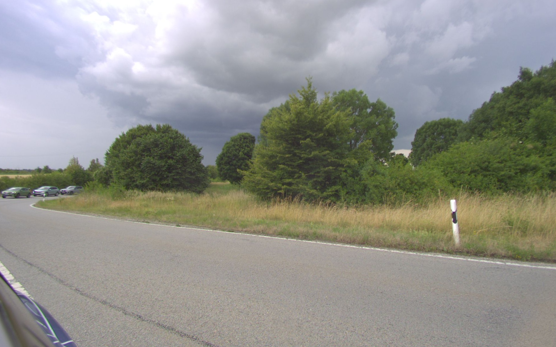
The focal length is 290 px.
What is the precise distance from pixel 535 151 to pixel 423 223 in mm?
13529

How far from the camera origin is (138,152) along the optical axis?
26.5 m

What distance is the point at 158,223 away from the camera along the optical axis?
1109cm

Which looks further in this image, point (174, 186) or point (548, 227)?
point (174, 186)

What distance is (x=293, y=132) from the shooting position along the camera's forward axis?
14.6m

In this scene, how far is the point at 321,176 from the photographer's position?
1517 centimetres

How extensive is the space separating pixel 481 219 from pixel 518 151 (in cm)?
1102

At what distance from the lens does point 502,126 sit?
72.2ft

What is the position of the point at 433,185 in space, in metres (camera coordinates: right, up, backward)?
(7.63, -0.57, -14.39)

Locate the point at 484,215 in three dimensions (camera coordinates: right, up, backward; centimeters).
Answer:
(599, -120, -852)

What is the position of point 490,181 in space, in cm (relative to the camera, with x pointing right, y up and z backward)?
(1126, -44, -1558)

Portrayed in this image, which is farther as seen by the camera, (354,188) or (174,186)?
(174,186)

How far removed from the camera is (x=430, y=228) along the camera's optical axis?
7938mm

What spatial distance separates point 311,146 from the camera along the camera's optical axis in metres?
14.8

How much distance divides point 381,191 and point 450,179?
16.2 feet

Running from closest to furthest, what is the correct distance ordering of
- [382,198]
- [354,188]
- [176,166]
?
[382,198] < [354,188] < [176,166]

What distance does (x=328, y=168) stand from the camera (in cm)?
1638

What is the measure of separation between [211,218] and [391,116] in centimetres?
1660

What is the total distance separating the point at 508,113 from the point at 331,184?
53.8 ft

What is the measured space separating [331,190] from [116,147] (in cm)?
3099

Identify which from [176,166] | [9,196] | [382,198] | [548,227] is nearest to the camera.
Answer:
[548,227]

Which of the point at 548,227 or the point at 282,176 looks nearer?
the point at 548,227

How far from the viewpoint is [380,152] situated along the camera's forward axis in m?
20.9
